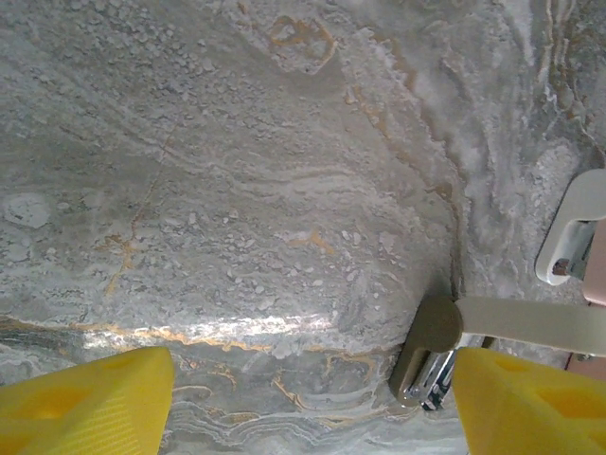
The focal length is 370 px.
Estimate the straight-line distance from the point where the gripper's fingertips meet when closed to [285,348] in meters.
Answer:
0.07

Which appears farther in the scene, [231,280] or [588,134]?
[588,134]

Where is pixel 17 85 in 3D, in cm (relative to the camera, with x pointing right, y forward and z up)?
(-7.3, 9.3, 3.6)

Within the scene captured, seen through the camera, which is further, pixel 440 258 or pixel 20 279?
pixel 440 258

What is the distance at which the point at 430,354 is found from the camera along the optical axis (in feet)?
0.58

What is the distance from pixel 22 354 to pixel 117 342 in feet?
0.09

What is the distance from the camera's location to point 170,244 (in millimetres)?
122

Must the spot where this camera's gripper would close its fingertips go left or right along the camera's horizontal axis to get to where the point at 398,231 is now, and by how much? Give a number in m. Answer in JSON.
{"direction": "right", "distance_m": 0.038}

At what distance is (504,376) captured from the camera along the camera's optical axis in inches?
2.81

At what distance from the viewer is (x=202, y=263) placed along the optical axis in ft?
0.42

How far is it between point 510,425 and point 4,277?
5.22 inches

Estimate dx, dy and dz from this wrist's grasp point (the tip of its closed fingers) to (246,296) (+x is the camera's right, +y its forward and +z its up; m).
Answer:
(-0.024, 0.048, 0.009)

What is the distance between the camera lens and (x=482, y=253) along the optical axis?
0.19 m

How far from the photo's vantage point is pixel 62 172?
103 mm

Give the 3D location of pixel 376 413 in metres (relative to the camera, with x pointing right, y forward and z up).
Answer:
(0.037, 0.198, -0.099)

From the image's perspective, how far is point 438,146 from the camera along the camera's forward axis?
153mm

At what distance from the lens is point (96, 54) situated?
0.319 ft

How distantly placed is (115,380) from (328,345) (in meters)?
0.11

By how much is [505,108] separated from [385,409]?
0.16 meters

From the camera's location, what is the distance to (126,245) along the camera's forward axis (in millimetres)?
117

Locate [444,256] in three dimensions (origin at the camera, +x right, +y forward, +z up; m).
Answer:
(0.065, 0.177, -0.013)

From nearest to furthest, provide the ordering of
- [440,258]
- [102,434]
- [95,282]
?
[102,434]
[95,282]
[440,258]

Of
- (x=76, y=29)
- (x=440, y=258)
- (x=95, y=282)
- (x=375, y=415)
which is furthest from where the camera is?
(x=375, y=415)

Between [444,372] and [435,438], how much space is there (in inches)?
3.26

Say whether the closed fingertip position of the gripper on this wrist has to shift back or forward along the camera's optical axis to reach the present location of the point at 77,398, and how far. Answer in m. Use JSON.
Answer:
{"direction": "back", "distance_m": 0.023}

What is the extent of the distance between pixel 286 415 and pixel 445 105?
152 mm

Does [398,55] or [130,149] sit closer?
[130,149]
